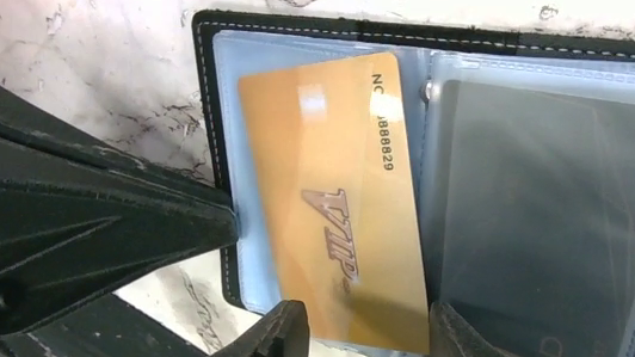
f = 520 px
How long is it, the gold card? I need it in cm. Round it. 8 cm
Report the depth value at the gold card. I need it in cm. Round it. 14 cm
